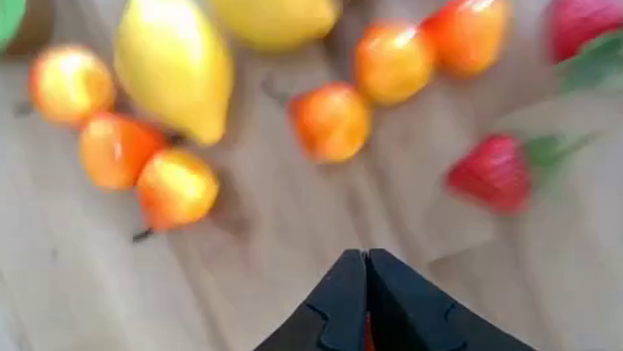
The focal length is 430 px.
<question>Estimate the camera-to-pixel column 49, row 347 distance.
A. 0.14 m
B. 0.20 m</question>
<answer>B. 0.20 m</answer>
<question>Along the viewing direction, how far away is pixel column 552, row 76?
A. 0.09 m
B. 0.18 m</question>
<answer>B. 0.18 m</answer>
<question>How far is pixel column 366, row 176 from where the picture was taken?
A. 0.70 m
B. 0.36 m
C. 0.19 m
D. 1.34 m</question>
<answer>C. 0.19 m</answer>
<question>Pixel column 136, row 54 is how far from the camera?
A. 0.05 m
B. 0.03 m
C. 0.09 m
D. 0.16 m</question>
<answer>D. 0.16 m</answer>
